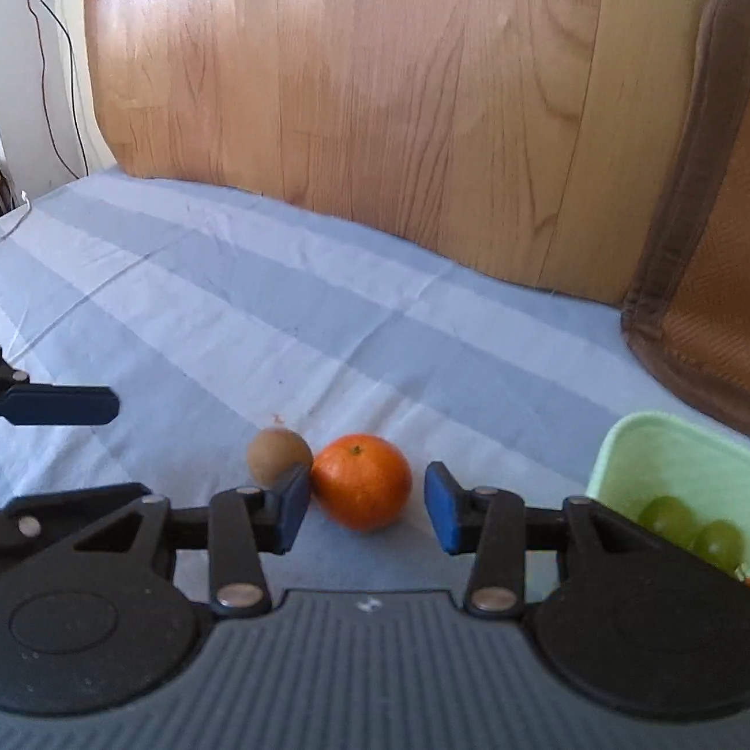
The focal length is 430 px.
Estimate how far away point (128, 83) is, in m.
0.397
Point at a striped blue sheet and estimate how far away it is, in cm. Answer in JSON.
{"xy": [230, 313], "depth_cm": 26.3}
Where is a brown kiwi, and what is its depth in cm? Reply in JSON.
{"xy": [275, 449], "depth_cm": 15.7}
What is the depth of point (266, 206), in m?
0.397
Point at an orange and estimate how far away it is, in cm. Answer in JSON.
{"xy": [362, 477], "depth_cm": 13.9}
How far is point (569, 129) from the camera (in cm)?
23.1
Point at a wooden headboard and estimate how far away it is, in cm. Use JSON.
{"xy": [509, 136], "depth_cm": 25.6}
